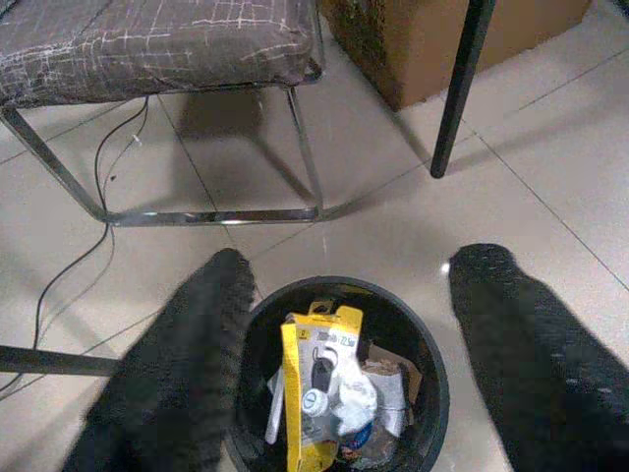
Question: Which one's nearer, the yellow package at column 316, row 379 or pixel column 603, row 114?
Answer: The yellow package at column 316, row 379 is closest.

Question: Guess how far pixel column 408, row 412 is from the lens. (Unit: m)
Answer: 0.475 m.

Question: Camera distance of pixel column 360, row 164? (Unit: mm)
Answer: The depth is 808 mm.

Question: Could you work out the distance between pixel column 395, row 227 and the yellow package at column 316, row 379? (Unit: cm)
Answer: 37.0 cm or so.

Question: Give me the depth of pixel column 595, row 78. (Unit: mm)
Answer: It's about 846 mm away.

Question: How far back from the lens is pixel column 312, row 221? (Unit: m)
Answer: That's 0.775 m.

